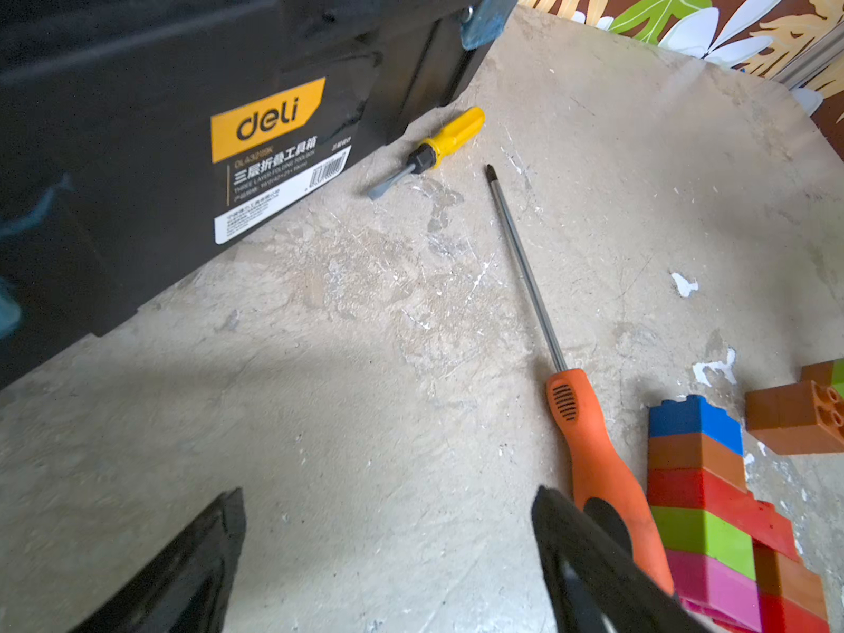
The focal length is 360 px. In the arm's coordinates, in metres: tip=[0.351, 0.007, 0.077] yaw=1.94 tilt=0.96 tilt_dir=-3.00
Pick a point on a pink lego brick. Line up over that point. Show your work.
Pink lego brick: pixel (716, 592)
Where the gripper would land: (346, 504)
Offset right in the picture ~ 0.167 m
Offset up in the picture ~ -0.034 m
Picture right, in the arm's axes = (cos(yaw), sin(yaw)) = (cos(1.94), sin(1.94)) = (-0.361, 0.933)
Picture up, in the arm's axes = (-sin(yaw), cos(yaw)) = (-0.933, -0.361)
Move = offset right * picture right + offset up * picture up = 0.167 * (-0.361, 0.933) + (-0.034) * (-0.933, -0.361) = (-0.029, 0.168) m
New position = tip + move = (0.351, 0.007) + (-0.029, 0.168) = (0.322, 0.175) m
Length of the move = sqrt((-0.029)**2 + 0.168**2) = 0.170 m
Lined up to begin with (within 0.02 m)? 0.170 >= 0.02, so no
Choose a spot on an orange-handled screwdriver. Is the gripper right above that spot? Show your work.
Orange-handled screwdriver: pixel (610, 497)
Where the gripper would land: (346, 504)
Offset right in the picture ~ 0.121 m
Offset up in the picture ~ 0.002 m
Picture right, in the arm's axes = (cos(yaw), sin(yaw)) = (cos(1.94), sin(1.94)) = (-0.361, 0.933)
Picture up, in the arm's axes = (-sin(yaw), cos(yaw)) = (-0.933, -0.361)
Move = offset right * picture right + offset up * picture up = 0.121 * (-0.361, 0.933) + 0.002 * (-0.933, -0.361) = (-0.046, 0.112) m
New position = tip + move = (0.351, 0.007) + (-0.046, 0.112) = (0.305, 0.119) m
Length of the move = sqrt((-0.046)**2 + 0.112**2) = 0.121 m
Lined up (within 0.02 m)? 0.121 >= 0.02, so no
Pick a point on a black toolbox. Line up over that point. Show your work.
Black toolbox: pixel (192, 111)
Where the gripper would land: (346, 504)
Offset right in the picture ~ -0.066 m
Offset up in the picture ~ 0.091 m
Picture right, in the arm's axes = (cos(yaw), sin(yaw)) = (cos(1.94), sin(1.94)) = (-0.361, 0.933)
Picture up, in the arm's axes = (-sin(yaw), cos(yaw)) = (-0.933, -0.361)
Move = offset right * picture right + offset up * picture up = -0.066 * (-0.361, 0.933) + 0.091 * (-0.933, -0.361) = (-0.061, -0.094) m
New position = tip + move = (0.351, 0.007) + (-0.061, -0.094) = (0.290, -0.087) m
Length of the move = sqrt((-0.061)**2 + (-0.094)**2) = 0.112 m
Lined up to begin with (within 0.02 m)? 0.112 >= 0.02, so no
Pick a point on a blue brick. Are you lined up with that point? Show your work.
Blue brick: pixel (691, 416)
Where the gripper would land: (346, 504)
Offset right in the picture ~ 0.194 m
Offset up in the picture ~ 0.042 m
Picture right, in the arm's axes = (cos(yaw), sin(yaw)) = (cos(1.94), sin(1.94)) = (-0.361, 0.933)
Picture up, in the arm's axes = (-sin(yaw), cos(yaw)) = (-0.933, -0.361)
Move = offset right * picture right + offset up * picture up = 0.194 * (-0.361, 0.933) + 0.042 * (-0.933, -0.361) = (-0.109, 0.166) m
New position = tip + move = (0.351, 0.007) + (-0.109, 0.166) = (0.242, 0.173) m
Length of the move = sqrt((-0.109)**2 + 0.166**2) = 0.199 m
Lined up (within 0.02 m)? 0.199 >= 0.02, so no
